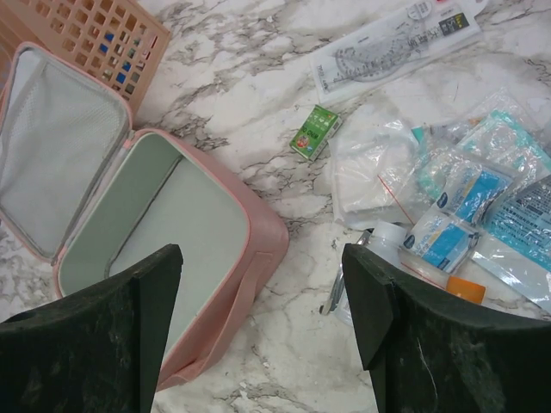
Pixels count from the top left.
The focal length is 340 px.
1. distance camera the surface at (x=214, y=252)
around 42.2 cm
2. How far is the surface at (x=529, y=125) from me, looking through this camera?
around 30.4 cm
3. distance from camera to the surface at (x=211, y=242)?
around 42.7 cm
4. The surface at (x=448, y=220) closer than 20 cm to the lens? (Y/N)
N
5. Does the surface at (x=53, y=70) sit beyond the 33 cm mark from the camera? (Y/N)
Y
